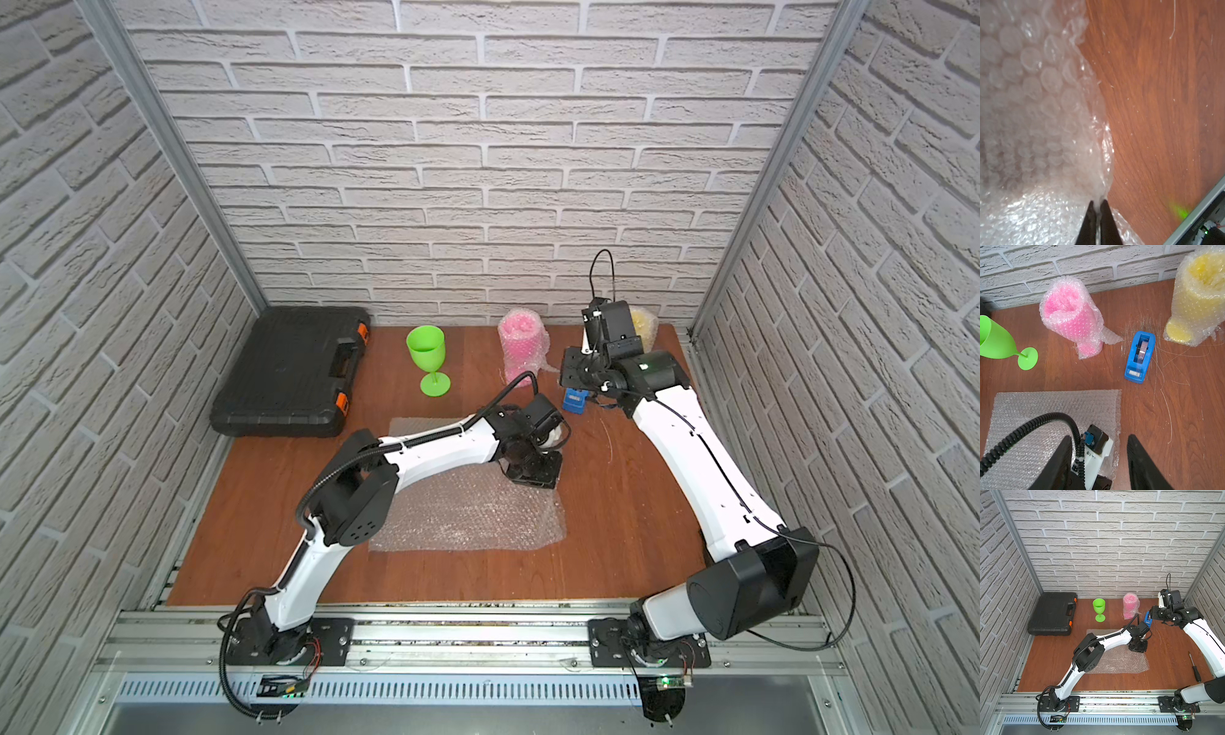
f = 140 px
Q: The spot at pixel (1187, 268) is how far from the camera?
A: 22.4 centimetres
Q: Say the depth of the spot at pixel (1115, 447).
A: 33.5 centimetres
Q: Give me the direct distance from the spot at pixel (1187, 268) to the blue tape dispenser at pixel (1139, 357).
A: 17.7 centimetres
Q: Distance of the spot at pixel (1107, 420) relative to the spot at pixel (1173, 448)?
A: 15.8 centimetres
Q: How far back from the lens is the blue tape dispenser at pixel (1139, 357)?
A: 33.6 centimetres
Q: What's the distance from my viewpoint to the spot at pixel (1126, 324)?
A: 41.5 centimetres
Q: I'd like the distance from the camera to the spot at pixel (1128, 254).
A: 37.9 centimetres
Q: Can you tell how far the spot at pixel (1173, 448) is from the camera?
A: 31.2 centimetres
